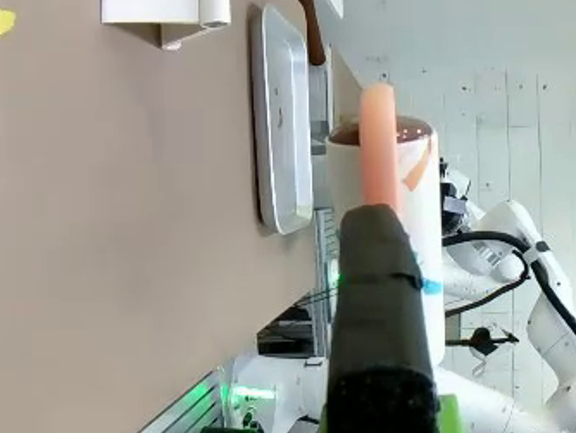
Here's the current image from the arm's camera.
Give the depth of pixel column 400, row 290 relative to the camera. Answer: 0.4 feet
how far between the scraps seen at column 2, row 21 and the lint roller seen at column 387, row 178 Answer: 1.0 feet
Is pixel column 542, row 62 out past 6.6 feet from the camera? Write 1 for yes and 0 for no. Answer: 1
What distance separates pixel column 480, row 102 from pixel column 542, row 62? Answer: 1.7 feet
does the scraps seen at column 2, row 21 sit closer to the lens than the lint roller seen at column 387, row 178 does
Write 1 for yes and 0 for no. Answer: 0
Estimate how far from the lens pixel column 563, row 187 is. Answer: 13.1 feet
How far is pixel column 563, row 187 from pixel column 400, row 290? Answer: 14.1 feet
